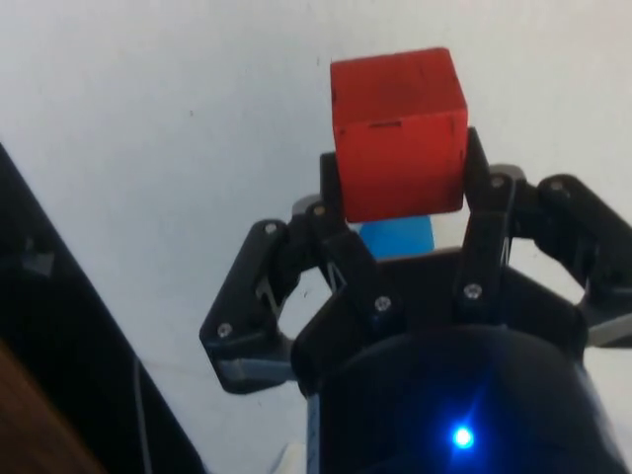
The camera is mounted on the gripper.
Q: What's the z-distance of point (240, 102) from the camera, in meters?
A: Approximately 0.487 m.
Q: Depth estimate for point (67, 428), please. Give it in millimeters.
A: Around 908 mm.
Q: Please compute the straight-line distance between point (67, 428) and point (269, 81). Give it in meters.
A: Around 0.681 m.
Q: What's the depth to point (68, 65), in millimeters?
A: It's about 477 mm away.
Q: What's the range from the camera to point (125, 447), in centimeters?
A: 106.0 cm, roughly.
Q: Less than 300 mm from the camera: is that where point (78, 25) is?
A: no
